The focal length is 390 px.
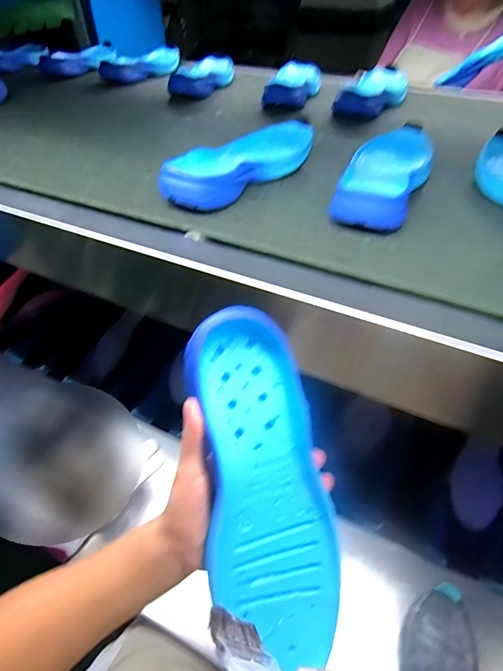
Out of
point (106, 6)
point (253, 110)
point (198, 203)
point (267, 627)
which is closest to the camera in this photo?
point (267, 627)

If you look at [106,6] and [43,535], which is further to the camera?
[106,6]

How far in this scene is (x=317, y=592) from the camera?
0.279 m

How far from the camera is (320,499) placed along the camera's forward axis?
0.950ft

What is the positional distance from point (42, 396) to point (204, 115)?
56.3 cm

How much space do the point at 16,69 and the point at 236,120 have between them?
1.932ft

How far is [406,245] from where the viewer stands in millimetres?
404

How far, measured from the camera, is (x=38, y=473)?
0.520 metres

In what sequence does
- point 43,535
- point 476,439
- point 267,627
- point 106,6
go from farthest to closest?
point 106,6
point 476,439
point 43,535
point 267,627

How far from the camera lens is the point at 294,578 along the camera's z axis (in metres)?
0.281

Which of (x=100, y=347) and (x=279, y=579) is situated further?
(x=100, y=347)

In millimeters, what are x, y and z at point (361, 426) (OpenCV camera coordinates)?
(187, 154, 662)

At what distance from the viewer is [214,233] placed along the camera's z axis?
0.427 meters

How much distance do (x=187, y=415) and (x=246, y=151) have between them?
0.395 metres

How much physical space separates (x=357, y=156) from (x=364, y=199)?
0.125 metres

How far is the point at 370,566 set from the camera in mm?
563

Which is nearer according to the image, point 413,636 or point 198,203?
point 198,203

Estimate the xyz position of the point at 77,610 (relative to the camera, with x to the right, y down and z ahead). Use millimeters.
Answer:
(-122, 193, 274)

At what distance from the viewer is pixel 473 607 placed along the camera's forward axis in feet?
1.703

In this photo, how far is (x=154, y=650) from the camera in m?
0.481

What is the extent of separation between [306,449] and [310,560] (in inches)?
3.16

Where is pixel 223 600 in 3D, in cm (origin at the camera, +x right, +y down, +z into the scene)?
(-1.9, 18.3, 27.0)

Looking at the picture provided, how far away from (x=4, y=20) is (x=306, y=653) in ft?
4.166
